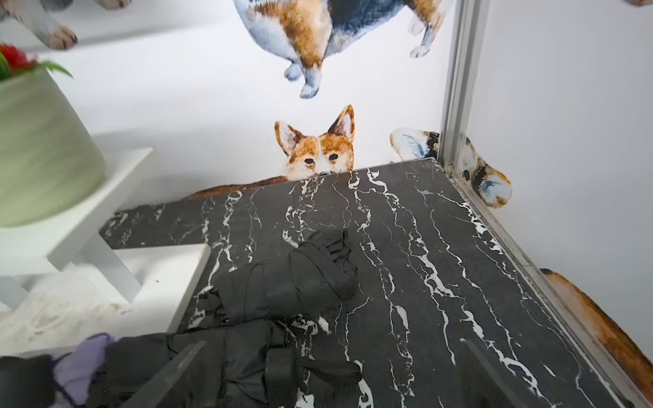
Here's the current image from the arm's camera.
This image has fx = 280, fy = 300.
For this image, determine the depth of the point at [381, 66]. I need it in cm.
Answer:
about 47.2 cm
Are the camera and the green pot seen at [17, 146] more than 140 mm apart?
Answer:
yes
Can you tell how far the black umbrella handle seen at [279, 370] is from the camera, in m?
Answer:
about 0.237 m
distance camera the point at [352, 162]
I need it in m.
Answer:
about 0.562 m
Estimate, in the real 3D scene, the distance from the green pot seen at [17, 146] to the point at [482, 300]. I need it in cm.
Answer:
about 42.9 cm
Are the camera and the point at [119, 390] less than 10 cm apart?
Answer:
no
